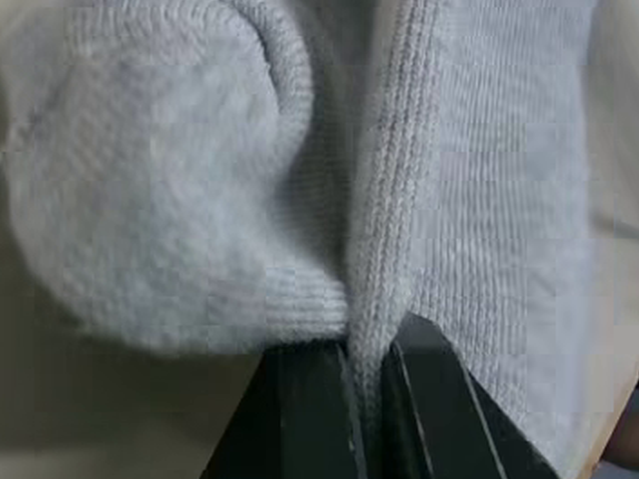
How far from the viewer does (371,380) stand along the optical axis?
0.07 m

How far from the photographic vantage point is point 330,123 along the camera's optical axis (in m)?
0.09

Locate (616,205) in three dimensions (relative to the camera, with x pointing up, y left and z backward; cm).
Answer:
(1.0, -9.0, -22.4)

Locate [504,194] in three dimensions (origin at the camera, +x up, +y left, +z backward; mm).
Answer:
(7, -30, -121)

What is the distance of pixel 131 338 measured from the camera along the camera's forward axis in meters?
0.08

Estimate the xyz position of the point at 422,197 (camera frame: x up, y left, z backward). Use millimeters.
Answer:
(5, -12, -83)

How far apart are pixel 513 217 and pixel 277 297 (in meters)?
0.07

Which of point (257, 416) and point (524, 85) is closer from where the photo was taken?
point (257, 416)

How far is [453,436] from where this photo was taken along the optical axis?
0.07 m

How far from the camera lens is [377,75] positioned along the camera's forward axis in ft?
0.28

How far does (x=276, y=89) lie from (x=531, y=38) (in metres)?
0.08

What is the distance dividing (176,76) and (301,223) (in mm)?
22

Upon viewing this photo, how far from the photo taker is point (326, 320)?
0.07m

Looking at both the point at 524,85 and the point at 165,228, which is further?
the point at 524,85

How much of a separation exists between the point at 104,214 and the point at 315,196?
2.6 cm

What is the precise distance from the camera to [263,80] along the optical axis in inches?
2.98

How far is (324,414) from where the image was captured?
6.6cm

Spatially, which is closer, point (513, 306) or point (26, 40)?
point (26, 40)

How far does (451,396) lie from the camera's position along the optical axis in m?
0.07

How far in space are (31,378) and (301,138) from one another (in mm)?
41
